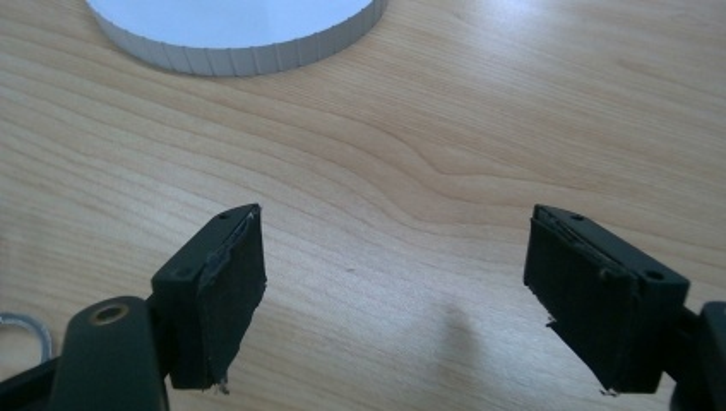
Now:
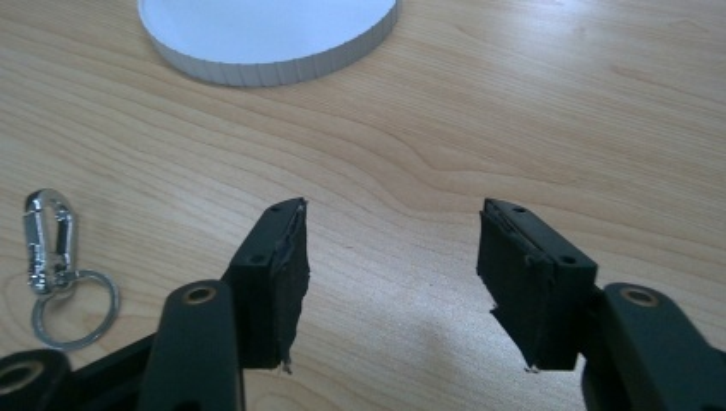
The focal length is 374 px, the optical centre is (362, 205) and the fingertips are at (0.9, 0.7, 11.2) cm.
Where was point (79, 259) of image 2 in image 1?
[2, 297]
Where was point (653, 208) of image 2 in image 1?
[679, 214]
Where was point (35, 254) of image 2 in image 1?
out of view
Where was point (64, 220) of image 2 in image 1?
out of view
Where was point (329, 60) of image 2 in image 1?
[314, 46]
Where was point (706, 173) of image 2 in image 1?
out of view
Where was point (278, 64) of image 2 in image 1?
[254, 49]
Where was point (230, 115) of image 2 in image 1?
[197, 110]
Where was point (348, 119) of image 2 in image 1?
[339, 114]
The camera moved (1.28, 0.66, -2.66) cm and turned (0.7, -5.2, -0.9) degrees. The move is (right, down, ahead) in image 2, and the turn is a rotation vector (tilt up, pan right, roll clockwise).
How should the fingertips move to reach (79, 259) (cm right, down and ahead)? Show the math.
Match in image 1: (2, 297)
Lens distortion: small
With the camera's turn undone = (2, 297) rotated by (-0.7, 5.2, 0.9) degrees = (60, 290)
Parallax in y = 290 - 259 = 31 px
Pixels from centre = 290 - 205 = 85 px
Depth = (focal length * move down - pixels from centre * move ahead) / parallax = (374 * 0.66 - 85 * (-2.66)) / 31 = (246.84 - (-226.1)) / 31 = 472.94 / 31 = 15.3 cm
Right of the camera ≈ -11.7 cm
Down from the camera ≈ 2.3 cm
Offset = (right, down, depth) - fingertips = (-11.7, 2.3, 15.3) - (0.9, 0.7, 11.2) = (-12.6, 1.6, 4.1) cm
Between the fingers? no
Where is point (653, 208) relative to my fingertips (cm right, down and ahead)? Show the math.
Match in image 1: (679, 214)
Lens distortion: small
With the camera's turn undone = (679, 214) rotated by (-0.7, 5.2, 0.9) degrees = (742, 225)
Parallax in x = 742 - 653 = 89 px
Pixels from centre = 742 - 362 = 380 px
Depth = (focal length * move right - pixels from centre * move ahead) / parallax = (374 * 1.28 - 380 * (-2.66)) / 89 = (478.72 - (-1010.8)) / 89 = 1489.52 / 89 = 16.7 cm
Right of the camera ≈ 13.2 cm
Down from the camera ≈ 0.1 cm
Offset = (right, down, depth) - fingertips = (13.2, 0.1, 16.7) - (0.9, 0.7, 11.2) = (12.3, -0.6, 5.5) cm
Between the fingers? no
